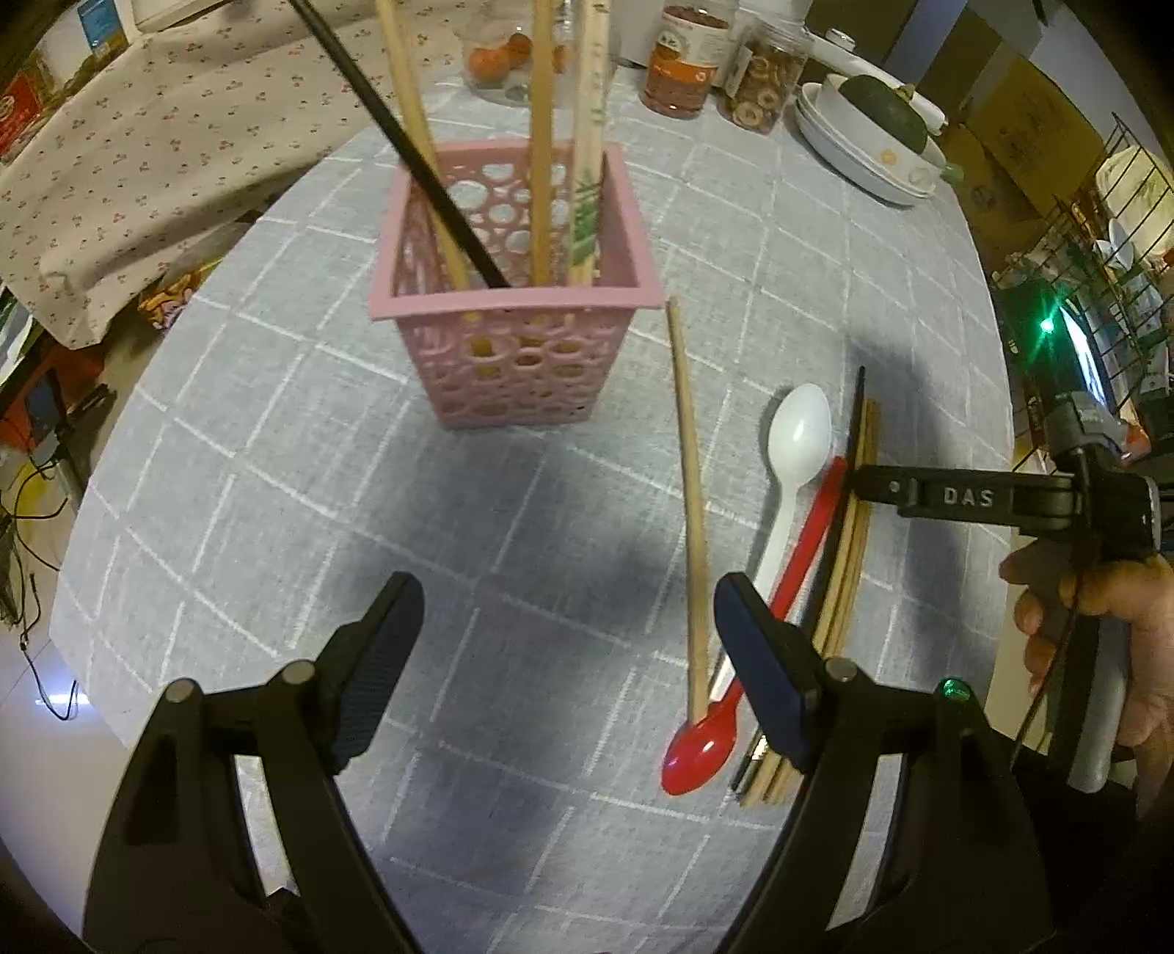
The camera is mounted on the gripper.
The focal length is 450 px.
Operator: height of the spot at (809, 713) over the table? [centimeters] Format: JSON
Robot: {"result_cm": 12.2}
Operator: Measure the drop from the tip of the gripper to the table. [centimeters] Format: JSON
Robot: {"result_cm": 5.6}
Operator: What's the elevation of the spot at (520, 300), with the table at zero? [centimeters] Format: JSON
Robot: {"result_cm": 9.8}
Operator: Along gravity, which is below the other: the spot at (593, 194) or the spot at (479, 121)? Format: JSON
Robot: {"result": "spot at (479, 121)"}
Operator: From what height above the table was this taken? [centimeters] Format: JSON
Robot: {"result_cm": 19.0}
